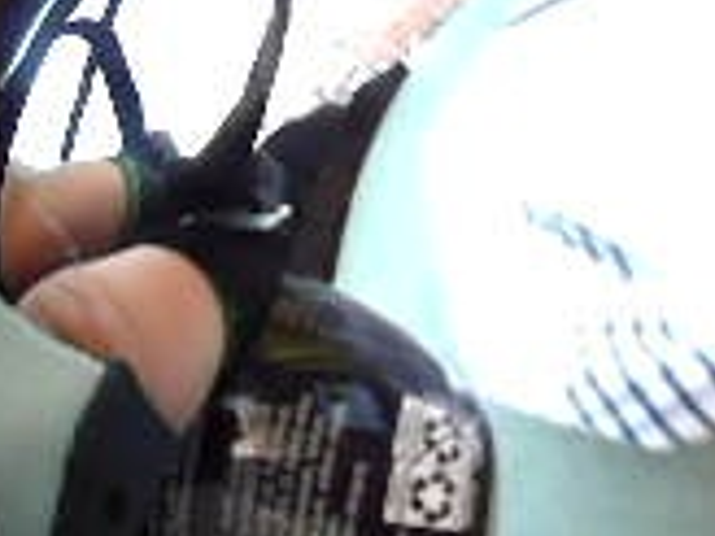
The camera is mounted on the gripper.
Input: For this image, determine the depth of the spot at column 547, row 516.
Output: Estimated at 0.157 m.
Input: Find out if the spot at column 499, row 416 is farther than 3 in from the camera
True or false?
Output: true
